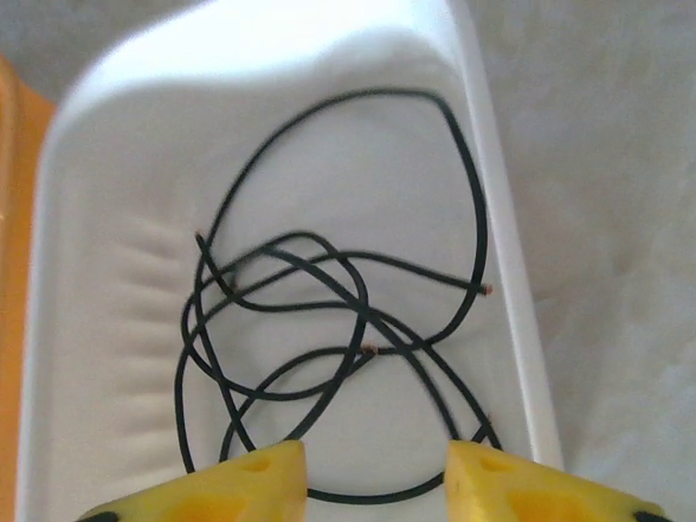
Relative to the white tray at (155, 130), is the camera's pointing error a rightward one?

yes

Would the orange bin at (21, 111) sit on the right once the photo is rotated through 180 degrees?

yes

